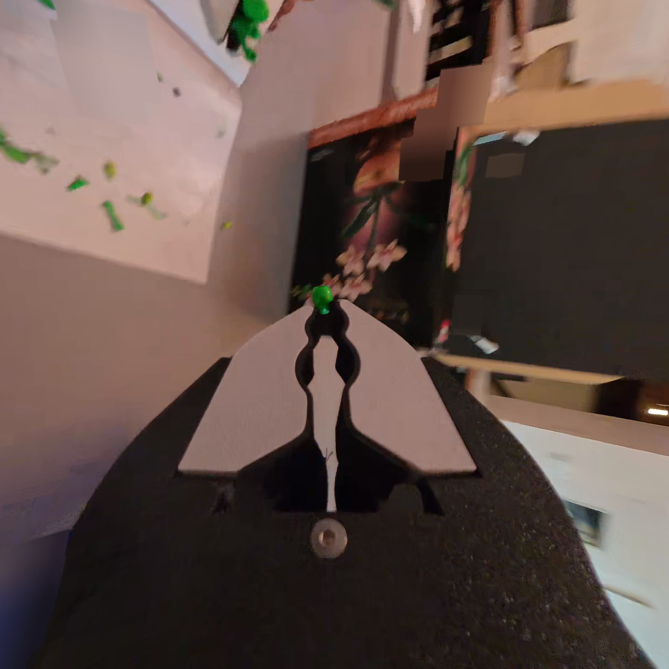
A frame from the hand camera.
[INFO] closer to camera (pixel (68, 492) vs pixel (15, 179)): Pixel (15, 179)
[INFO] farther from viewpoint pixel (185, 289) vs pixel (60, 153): Pixel (185, 289)
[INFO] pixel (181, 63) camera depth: 24 centimeters
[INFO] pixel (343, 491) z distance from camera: 52 centimeters
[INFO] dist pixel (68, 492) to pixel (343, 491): 41 centimeters
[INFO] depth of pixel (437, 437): 7 centimeters
